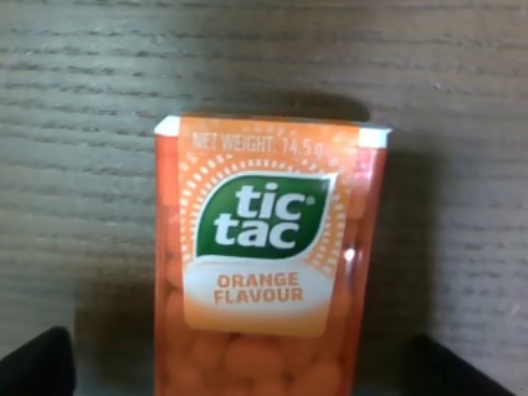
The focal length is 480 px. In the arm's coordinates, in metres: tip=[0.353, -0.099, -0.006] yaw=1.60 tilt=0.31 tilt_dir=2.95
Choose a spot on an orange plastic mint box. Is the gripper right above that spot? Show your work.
Orange plastic mint box: at (268, 286)
Going straight down, the gripper lands at: (229, 361)
Error right in the picture ≈ 0.007 m
Error up in the picture ≈ 0.022 m
Picture right, in the arm's axes = (cos(yaw), sin(yaw)) = (cos(1.60), sin(1.60)) = (-0.029, 1.000)
Picture up, in the arm's axes = (-sin(yaw), cos(yaw)) = (-1.000, -0.029)
Move = error right × picture right + error up × picture up = 0.007 × (-0.029, 1.000) + 0.022 × (-1.000, -0.029) = (-0.022, 0.006) m
New position = tip + move = (0.353, -0.099) + (-0.022, 0.006) = (0.331, -0.093) m
Length of the move = √((-0.022)² + 0.006²) = 0.023 m
Lined up (within 0.02 m)? 0.023 ≥ 0.02, so no
